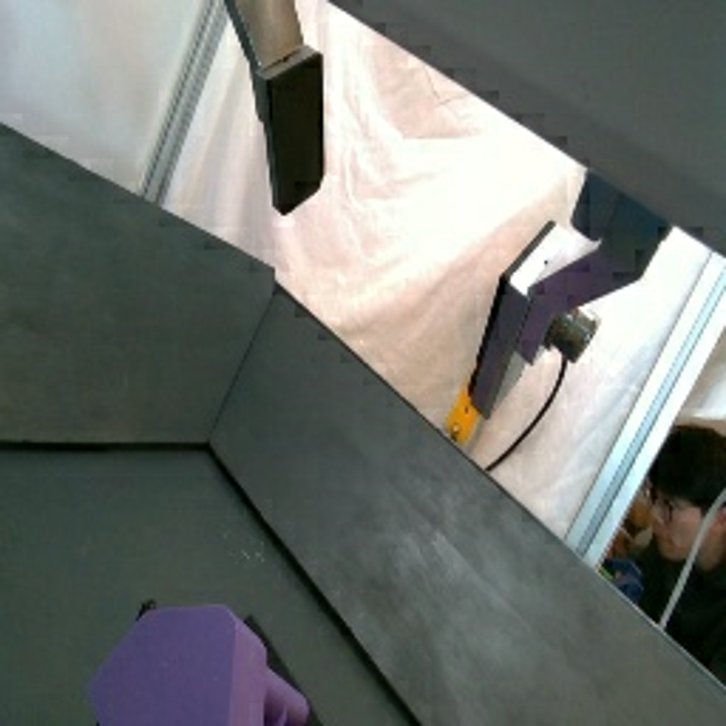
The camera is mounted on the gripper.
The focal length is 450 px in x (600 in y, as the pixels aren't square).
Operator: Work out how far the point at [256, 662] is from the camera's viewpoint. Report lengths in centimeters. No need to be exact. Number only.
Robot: 18
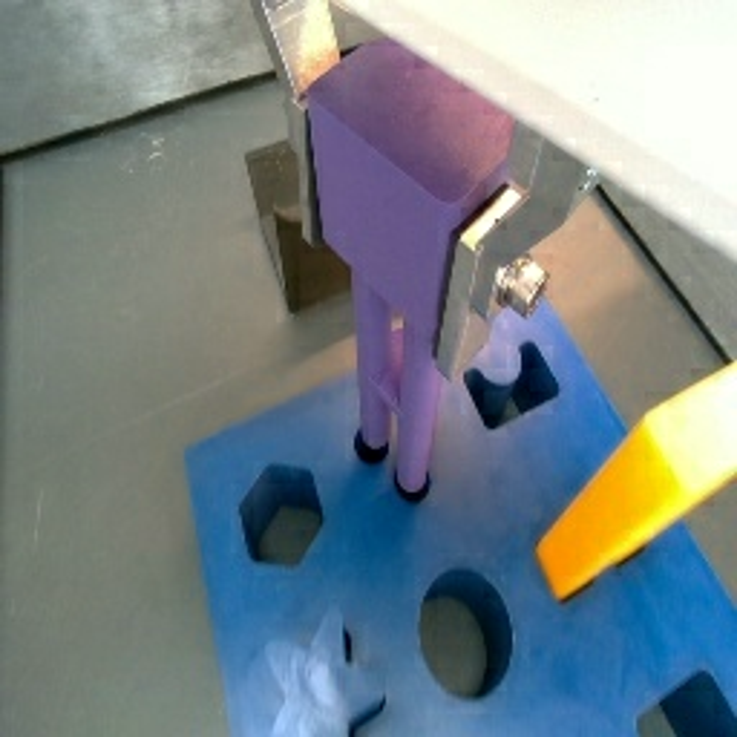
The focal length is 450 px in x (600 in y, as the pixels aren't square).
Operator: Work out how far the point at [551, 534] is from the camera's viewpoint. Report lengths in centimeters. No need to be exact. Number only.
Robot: 21
